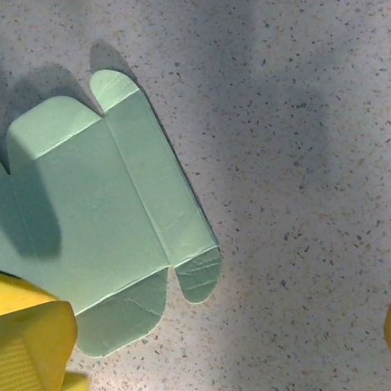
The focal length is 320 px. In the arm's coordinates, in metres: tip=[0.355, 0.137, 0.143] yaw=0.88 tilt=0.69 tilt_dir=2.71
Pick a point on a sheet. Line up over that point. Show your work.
Sheet: at (102, 212)
Where the gripper would land: (266, 286)
Offset right in the picture ≈ -0.131 m
Offset up in the picture ≈ 0.056 m
Picture right, in the arm's axes = (cos(yaw), sin(yaw)) = (cos(0.88), sin(0.88)) = (0.637, 0.771)
Picture up, in the arm's axes = (-sin(yaw), cos(yaw)) = (-0.771, 0.637)
Move = offset right × picture right + offset up × picture up = -0.131 × (0.637, 0.771) + 0.056 × (-0.771, 0.637) = (-0.127, -0.065) m
Target = tip + move = (0.355, 0.137) + (-0.127, -0.065) = (0.228, 0.072) m
Distance to move = √((-0.127)² + (-0.065)²) = 0.143 m
Already lined up (within 0.02 m)? 0.143 ≥ 0.02, so no
